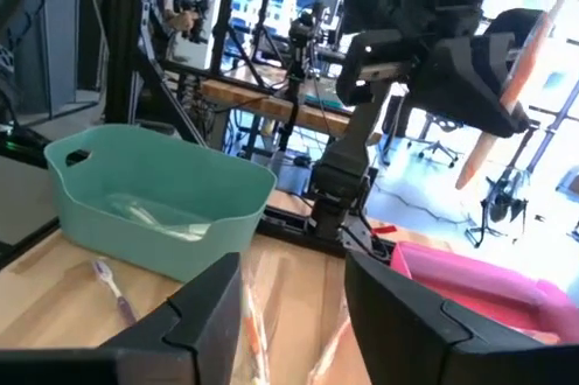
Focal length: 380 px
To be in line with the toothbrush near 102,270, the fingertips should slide 20.5 centimeters left.
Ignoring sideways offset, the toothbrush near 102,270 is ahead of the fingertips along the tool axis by 29.8 centimeters.
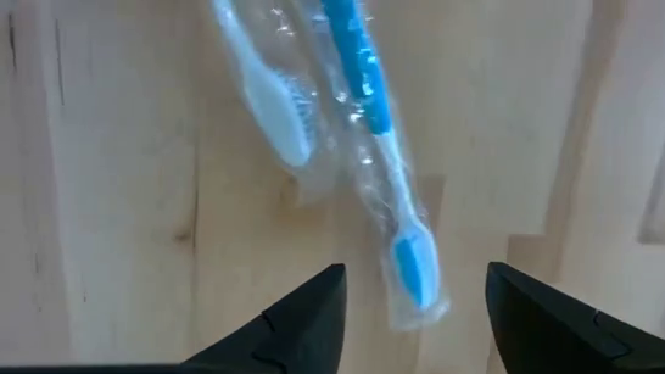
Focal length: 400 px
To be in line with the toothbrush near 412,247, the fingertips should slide 0.2 centimeters left.
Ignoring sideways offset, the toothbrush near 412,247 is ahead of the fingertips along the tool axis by 2.8 centimeters.
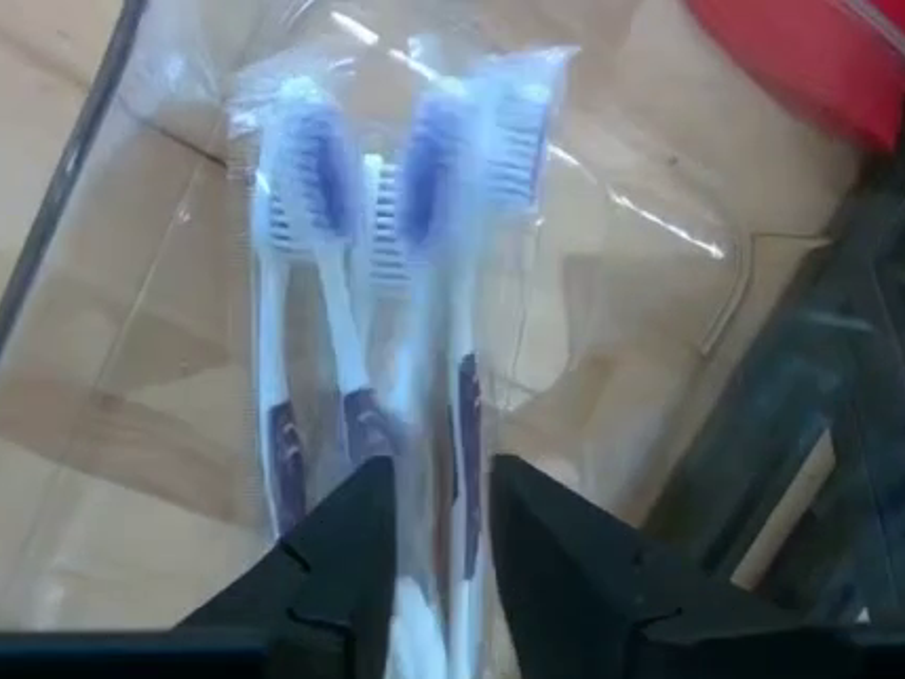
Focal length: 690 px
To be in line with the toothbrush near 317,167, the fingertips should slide 2.5 centimeters left.
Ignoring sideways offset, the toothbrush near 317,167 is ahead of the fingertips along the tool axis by 4.5 centimeters.
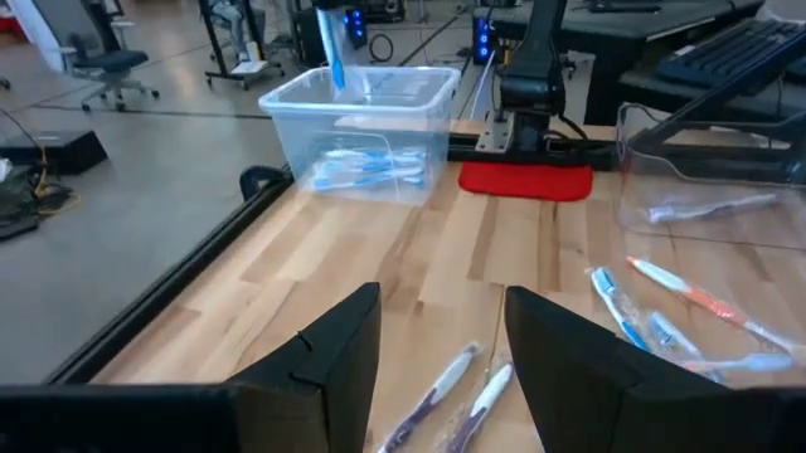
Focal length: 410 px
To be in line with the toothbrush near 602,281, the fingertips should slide 19.1 centimeters right.
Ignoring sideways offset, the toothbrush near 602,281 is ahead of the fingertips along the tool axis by 28.1 centimeters.
